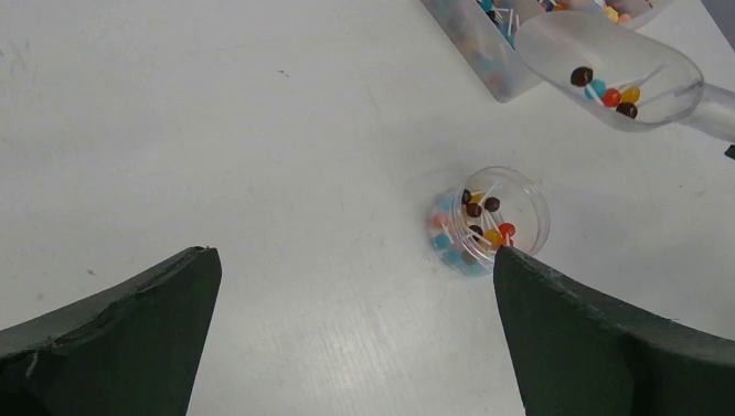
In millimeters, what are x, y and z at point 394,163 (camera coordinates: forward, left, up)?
(448, -25, 41)

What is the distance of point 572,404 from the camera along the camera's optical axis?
9.6 centimetres

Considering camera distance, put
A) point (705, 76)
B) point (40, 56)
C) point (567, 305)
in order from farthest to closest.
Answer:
point (705, 76), point (40, 56), point (567, 305)

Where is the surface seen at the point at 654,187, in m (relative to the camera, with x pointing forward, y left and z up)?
(0.524, -0.314, 0.023)

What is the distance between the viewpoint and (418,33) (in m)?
0.509

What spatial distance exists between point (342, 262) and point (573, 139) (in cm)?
29.2

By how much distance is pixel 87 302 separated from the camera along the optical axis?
0.316ft

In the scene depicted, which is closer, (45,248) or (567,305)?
(567,305)

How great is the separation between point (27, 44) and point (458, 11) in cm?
39.9

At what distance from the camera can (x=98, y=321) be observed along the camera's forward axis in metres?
0.086

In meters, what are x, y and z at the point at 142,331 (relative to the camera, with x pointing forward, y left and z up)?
(0.099, 0.047, -0.026)

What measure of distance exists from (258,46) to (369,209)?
7.42 inches

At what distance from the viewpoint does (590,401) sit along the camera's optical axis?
88 mm

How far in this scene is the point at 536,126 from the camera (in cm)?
50.9

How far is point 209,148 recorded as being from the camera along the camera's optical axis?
0.405m

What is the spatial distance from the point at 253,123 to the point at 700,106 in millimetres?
334

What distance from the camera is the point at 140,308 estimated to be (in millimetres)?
98

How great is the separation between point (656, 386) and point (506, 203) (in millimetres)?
403

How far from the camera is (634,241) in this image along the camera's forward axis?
49.2 centimetres

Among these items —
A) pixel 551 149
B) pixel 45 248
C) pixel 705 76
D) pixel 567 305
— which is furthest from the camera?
pixel 705 76

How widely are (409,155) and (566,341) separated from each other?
36.6 centimetres

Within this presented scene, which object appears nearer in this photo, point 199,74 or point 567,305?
point 567,305
